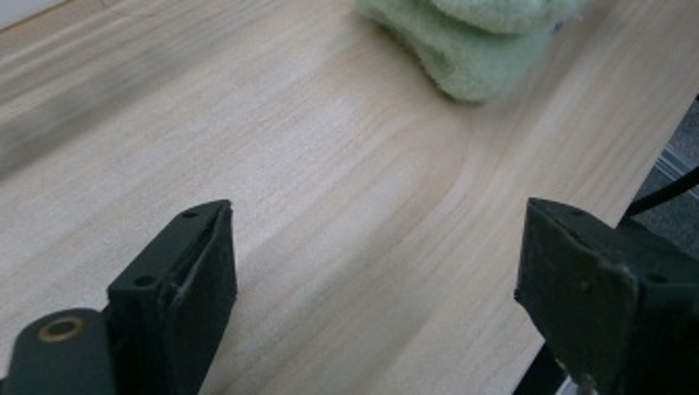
Question: What's the distance to the point at <348, 229> from the camera position?
A) 129 mm
B) 75 mm
Answer: A

Question: How far away from the viewer does the point at <577, 156> sit?
A) 163 mm
B) 76 mm
C) 35 mm
Answer: A

Question: which one closer to camera, the point at <3, 246> or the point at <689, 279>?
A) the point at <689, 279>
B) the point at <3, 246>
Answer: A

Question: What's the range from the camera to the point at <390, 331>?
A) 232 mm
B) 452 mm
C) 119 mm
Answer: C

Question: Find the depth of the point at <519, 19>.
A) 222 mm
B) 136 mm
Answer: B

Question: the depth at the point at <119, 109>?
A) 129 mm
B) 212 mm
C) 47 mm
D) 78 mm
Answer: A

